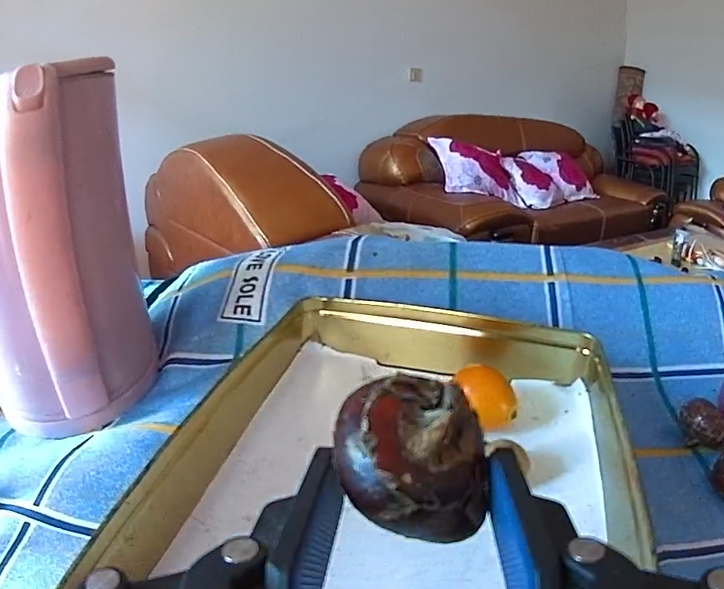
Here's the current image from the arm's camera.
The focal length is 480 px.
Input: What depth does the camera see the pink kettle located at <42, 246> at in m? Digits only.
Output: 0.18
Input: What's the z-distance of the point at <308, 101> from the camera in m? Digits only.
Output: 2.41
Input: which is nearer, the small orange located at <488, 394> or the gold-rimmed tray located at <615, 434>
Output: gold-rimmed tray
